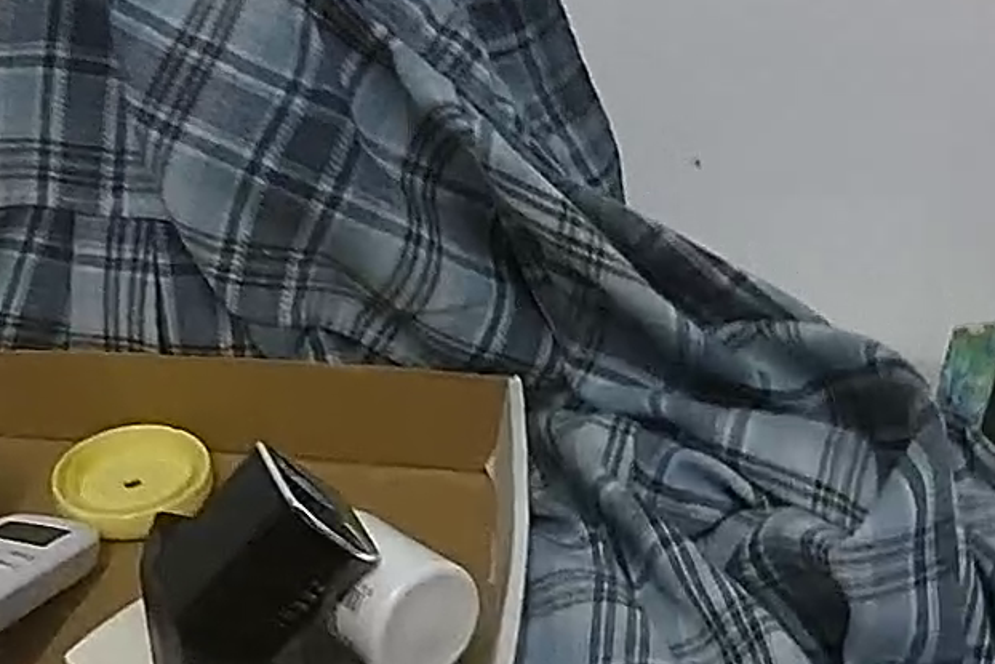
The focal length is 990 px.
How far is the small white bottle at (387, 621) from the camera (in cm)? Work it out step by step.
True size ≈ 3.1 cm
Endpoints: (363, 662), (431, 549)
Apparent size = √((431 - 363)² + (662 - 549)²) = 132 px
Distance = focal length × true size / apparent size = 990 × 3.1 / 132 = 23.2 cm
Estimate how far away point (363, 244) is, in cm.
33.1
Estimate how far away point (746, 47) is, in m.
0.410
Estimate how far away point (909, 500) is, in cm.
23.8
